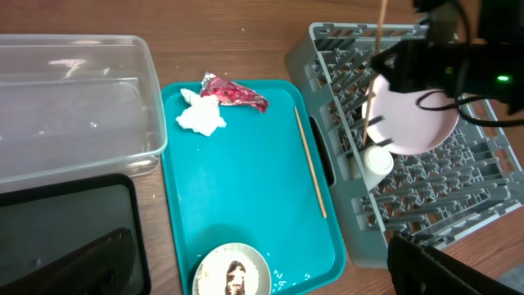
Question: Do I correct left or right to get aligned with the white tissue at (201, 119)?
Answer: left

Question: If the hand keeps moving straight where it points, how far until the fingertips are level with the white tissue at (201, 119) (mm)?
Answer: 374

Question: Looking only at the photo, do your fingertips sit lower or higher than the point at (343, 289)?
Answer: higher

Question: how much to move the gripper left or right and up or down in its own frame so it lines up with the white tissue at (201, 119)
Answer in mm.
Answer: 109 to the left, 89 down

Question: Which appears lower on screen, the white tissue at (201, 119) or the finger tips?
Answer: the finger tips

